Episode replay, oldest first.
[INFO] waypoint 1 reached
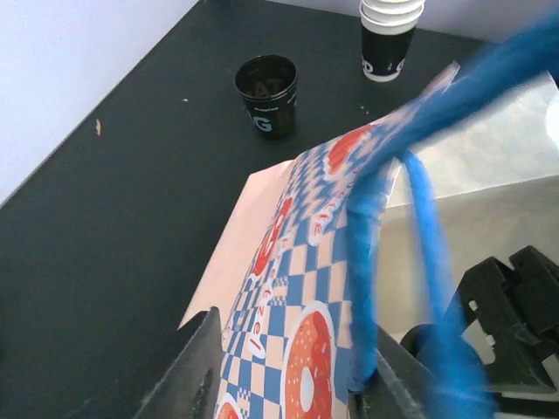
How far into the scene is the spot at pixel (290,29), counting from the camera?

66.5 centimeters.

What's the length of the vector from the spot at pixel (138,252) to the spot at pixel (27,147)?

29.5 centimeters.

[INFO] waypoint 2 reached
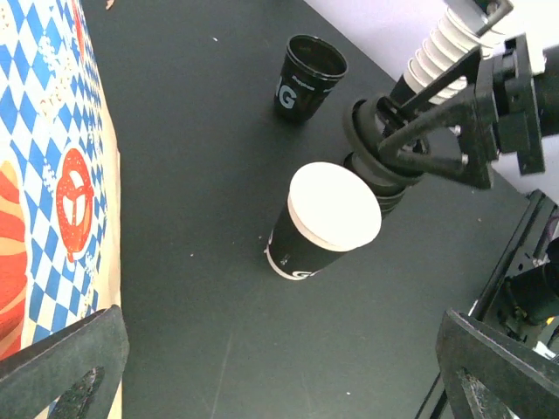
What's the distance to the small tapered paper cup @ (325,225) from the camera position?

28.2 centimeters.

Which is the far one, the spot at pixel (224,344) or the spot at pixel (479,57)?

The spot at pixel (224,344).

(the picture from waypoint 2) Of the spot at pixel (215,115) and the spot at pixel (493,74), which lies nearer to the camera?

The spot at pixel (493,74).

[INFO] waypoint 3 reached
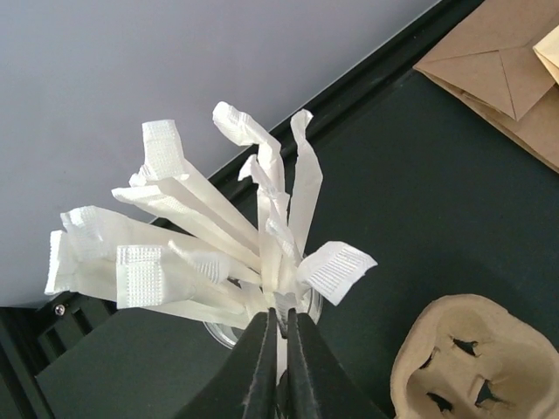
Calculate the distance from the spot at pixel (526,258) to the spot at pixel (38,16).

38.1 centimeters.

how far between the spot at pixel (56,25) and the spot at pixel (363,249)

26.6 centimeters.

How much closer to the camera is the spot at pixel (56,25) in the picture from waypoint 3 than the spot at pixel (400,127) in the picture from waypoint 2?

11.7 centimeters.

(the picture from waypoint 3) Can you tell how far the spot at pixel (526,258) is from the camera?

29.4 centimeters.

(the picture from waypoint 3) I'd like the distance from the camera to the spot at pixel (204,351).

29.1 centimeters.

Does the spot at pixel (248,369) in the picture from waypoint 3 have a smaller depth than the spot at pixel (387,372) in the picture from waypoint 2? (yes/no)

Yes.

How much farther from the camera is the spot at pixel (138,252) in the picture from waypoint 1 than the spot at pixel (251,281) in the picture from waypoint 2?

12.1 centimeters.

